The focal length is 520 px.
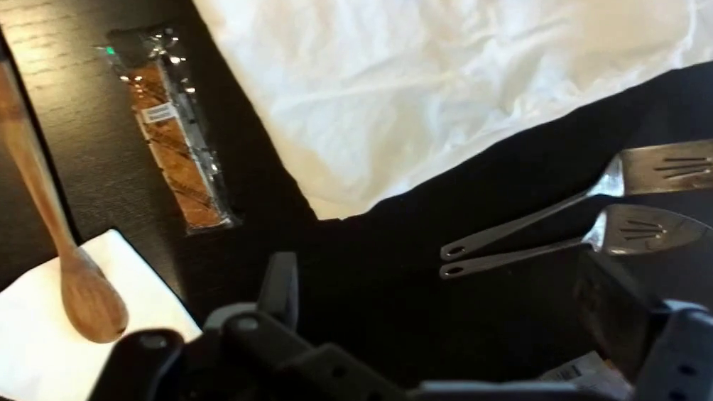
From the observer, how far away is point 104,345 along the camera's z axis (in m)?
0.45

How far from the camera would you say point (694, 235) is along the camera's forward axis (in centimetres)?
54.0

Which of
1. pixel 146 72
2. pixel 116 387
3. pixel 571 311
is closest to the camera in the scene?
pixel 116 387

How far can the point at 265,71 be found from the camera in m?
0.36

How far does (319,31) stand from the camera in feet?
1.19

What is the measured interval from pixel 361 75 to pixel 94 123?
7.56 inches

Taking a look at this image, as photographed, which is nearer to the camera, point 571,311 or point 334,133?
point 334,133

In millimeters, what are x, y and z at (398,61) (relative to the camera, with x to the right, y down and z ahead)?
(30, -103, 386)

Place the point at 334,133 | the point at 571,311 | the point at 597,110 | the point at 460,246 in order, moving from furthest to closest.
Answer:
1. the point at 571,311
2. the point at 460,246
3. the point at 597,110
4. the point at 334,133

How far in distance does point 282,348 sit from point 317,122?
0.957 feet

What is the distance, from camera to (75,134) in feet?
1.19

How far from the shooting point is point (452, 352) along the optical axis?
1.850 ft

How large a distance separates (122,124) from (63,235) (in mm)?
99

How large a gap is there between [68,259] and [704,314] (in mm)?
412

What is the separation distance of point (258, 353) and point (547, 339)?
21.68 inches

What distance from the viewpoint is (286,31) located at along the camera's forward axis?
1.163 ft

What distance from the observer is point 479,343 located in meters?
0.57

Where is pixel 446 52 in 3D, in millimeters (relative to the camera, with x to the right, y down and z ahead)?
(67, -110, 391)

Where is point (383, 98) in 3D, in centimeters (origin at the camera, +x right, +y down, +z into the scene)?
(2.0, -7.7, 39.2)

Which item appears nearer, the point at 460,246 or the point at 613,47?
the point at 613,47

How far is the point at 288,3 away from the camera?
0.35m

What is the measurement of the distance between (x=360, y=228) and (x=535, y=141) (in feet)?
0.55

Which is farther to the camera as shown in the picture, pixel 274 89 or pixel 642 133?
pixel 642 133
